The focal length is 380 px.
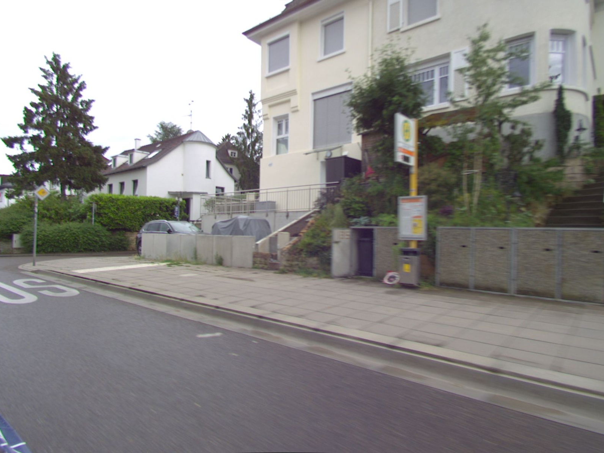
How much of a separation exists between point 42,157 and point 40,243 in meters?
7.75

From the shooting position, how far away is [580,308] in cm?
632

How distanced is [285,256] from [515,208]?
5.83m

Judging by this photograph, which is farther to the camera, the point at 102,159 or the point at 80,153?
the point at 102,159

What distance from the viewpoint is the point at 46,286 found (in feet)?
31.4

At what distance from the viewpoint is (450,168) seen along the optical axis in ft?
34.0

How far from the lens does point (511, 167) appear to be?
1150 centimetres

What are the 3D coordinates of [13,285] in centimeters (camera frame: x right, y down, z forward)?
(-787, 157, 995)

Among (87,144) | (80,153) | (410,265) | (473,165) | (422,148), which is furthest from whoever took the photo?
(87,144)

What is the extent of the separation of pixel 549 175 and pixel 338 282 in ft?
18.5

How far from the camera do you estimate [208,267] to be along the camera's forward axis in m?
12.6

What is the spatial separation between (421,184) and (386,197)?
1.06 metres

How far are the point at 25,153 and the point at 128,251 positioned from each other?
452 inches

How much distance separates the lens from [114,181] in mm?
34553

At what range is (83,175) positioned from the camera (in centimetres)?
2698

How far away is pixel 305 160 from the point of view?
16744 millimetres

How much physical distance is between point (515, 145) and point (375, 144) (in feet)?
14.3

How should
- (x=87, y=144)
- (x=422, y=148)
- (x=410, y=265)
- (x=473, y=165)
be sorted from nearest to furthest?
(x=410, y=265), (x=473, y=165), (x=422, y=148), (x=87, y=144)

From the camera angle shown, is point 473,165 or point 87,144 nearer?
point 473,165

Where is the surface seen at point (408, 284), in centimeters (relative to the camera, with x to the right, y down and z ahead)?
(210, 112, 756)

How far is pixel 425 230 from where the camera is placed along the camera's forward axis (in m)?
7.68

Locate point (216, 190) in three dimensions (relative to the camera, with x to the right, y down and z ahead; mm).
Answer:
(-8461, -3425, 36645)

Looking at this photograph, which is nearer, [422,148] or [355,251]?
[355,251]
